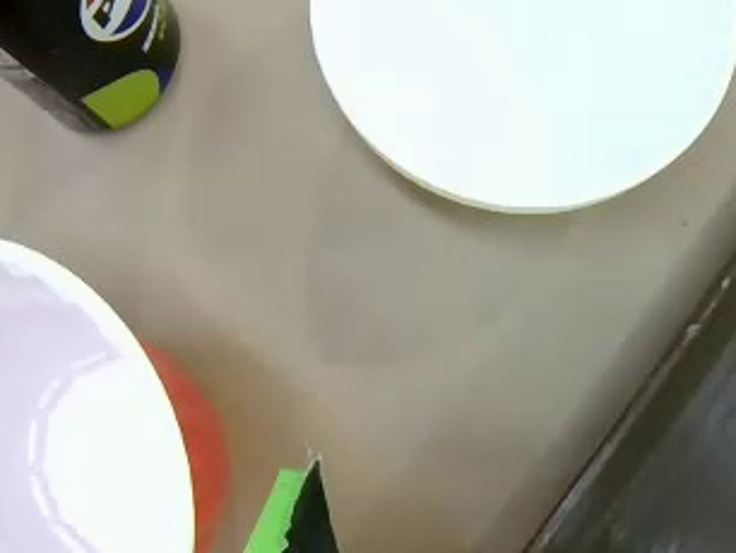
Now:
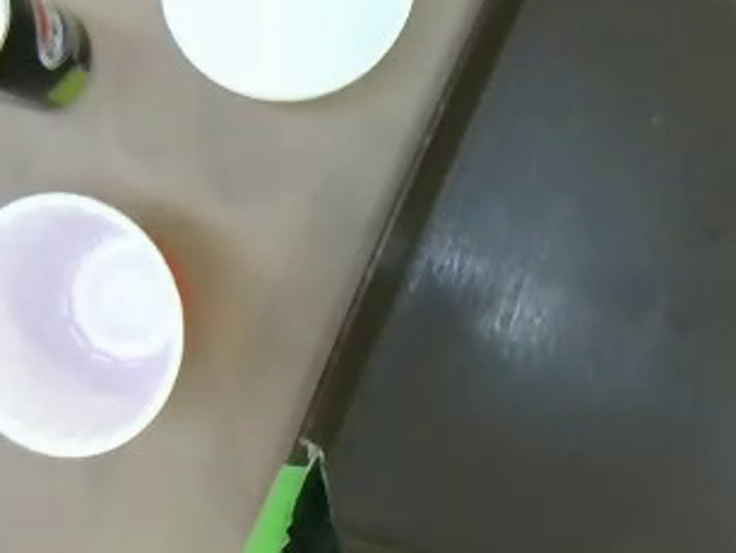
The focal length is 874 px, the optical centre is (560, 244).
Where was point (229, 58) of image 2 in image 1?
[402, 111]
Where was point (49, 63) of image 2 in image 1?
[96, 33]
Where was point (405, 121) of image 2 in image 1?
[647, 296]
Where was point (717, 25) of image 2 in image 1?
out of view
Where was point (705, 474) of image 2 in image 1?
out of view
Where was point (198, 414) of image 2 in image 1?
out of view
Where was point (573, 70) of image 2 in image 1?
out of view
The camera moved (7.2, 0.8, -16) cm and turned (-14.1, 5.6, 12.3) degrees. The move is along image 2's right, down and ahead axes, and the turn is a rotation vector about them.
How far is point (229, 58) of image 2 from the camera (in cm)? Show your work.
Match in image 1: (402, 111)
Lens distortion: too large to triangulate
Estimated depth: about 35.5 cm
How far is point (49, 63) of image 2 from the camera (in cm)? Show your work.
Match in image 1: (96, 33)
Lens distortion: too large to triangulate
Estimated depth: about 32.3 cm
